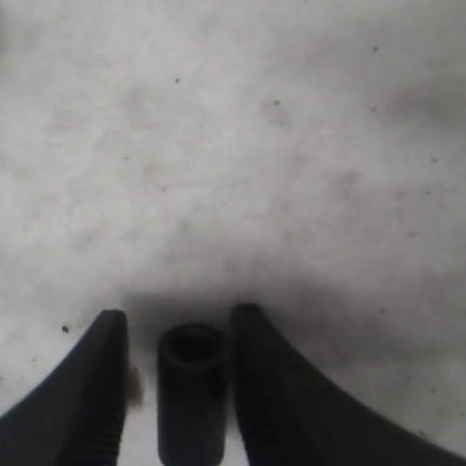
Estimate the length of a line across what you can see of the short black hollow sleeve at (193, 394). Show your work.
Actual size: about 1.5 cm
Edge pixels: (158, 395), (227, 394)
Size in the image = sqrt((227 - 158)^2 + (395 - 394)^2) = 69 px
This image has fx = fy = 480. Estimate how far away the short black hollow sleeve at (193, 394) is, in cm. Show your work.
Depth = focal length * actual size / size in the image = 480 * 1.5 / 69 = 10.4 cm
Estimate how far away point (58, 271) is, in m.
0.117
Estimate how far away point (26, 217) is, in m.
0.113
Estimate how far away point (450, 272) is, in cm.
9.4
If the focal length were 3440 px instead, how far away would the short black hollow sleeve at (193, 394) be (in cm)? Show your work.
Depth = focal length * actual size / size in the image = 3440 * 1.5 / 69 = 74.8 cm
